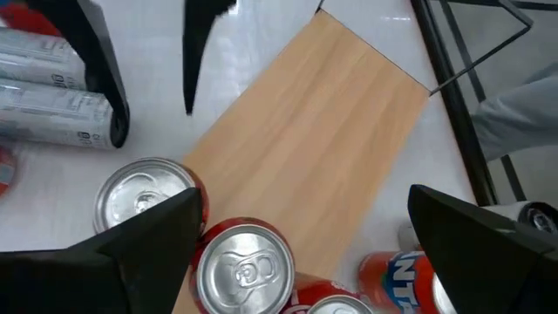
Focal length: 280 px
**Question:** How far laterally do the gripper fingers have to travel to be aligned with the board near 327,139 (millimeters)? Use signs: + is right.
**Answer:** +46

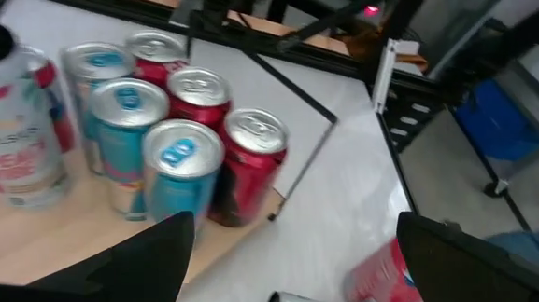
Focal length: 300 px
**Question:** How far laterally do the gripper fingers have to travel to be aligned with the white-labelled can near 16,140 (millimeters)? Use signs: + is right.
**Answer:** -191

